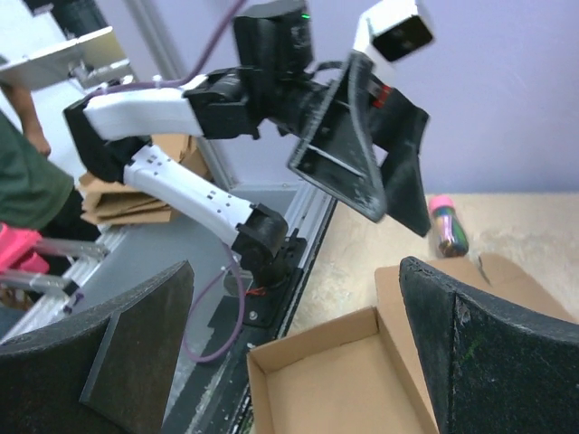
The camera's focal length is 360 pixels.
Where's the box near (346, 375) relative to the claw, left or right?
Right
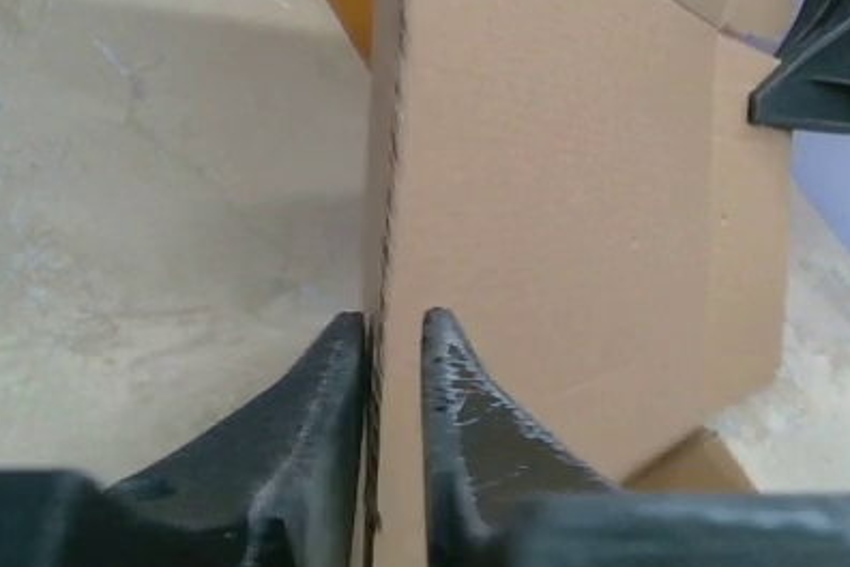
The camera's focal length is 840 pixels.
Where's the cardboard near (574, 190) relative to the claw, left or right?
Right
